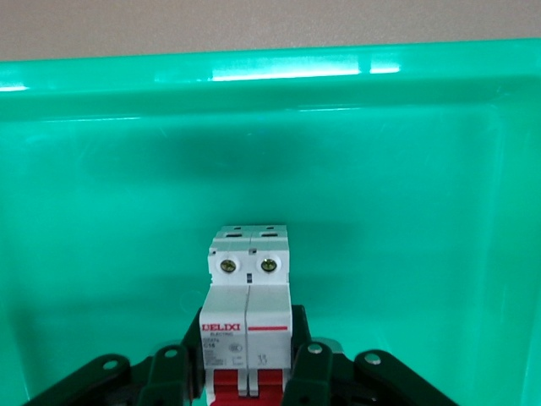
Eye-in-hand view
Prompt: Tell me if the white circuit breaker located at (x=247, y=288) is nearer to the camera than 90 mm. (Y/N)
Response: N

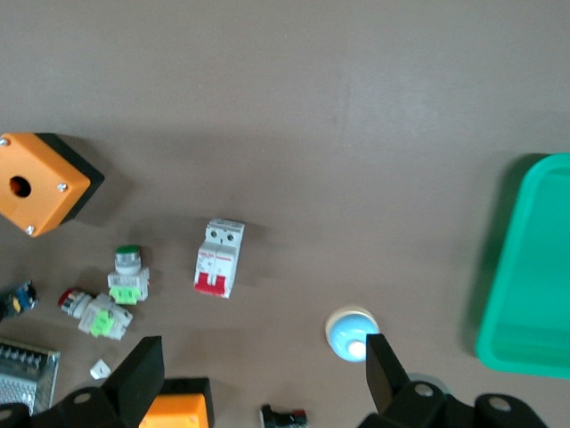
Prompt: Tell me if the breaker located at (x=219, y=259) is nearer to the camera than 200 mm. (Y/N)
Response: N

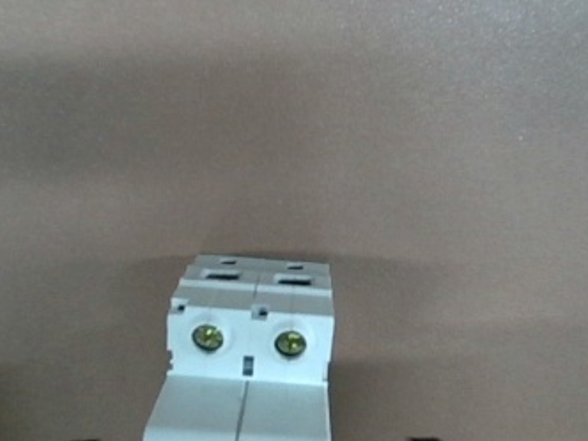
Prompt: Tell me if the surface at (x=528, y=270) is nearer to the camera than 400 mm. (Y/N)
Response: Y

